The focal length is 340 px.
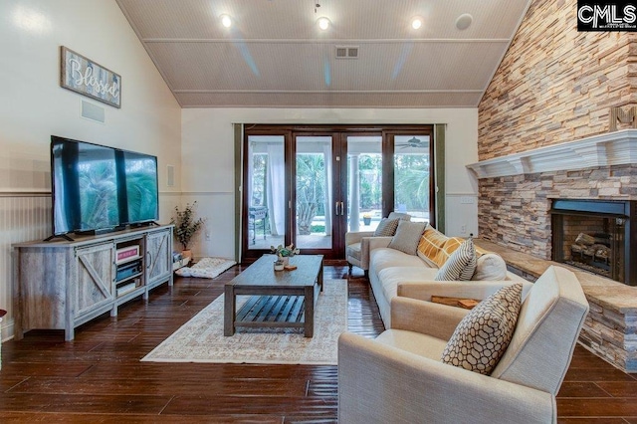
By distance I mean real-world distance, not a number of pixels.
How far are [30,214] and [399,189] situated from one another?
5.07 metres

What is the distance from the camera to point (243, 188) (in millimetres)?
6059

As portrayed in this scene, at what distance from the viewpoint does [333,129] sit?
601 cm

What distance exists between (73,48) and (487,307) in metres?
4.33

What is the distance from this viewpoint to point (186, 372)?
229 centimetres

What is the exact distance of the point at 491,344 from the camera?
1.18m

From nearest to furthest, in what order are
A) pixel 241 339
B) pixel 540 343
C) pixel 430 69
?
pixel 540 343
pixel 241 339
pixel 430 69

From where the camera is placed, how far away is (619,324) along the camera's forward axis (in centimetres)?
231

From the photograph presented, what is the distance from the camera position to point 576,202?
11.2 feet

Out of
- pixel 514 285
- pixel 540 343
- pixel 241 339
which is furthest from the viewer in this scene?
pixel 241 339

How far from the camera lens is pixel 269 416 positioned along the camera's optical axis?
184cm

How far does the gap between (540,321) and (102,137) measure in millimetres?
4460

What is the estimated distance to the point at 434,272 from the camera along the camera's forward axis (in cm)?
308

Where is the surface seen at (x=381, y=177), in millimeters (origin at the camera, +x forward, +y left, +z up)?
(6062, -1131, 615)

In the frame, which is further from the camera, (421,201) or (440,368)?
(421,201)

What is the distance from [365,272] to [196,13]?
415 centimetres

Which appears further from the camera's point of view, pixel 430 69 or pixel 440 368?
pixel 430 69

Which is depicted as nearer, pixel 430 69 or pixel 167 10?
pixel 167 10

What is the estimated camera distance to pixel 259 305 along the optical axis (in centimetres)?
345

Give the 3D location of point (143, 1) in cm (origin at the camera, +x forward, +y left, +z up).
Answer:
(424, 219, 264)

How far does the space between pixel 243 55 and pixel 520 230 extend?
4.59 meters

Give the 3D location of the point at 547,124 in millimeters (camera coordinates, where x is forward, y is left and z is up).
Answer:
(3857, -2613, 992)

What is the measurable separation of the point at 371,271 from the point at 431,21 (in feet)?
11.0
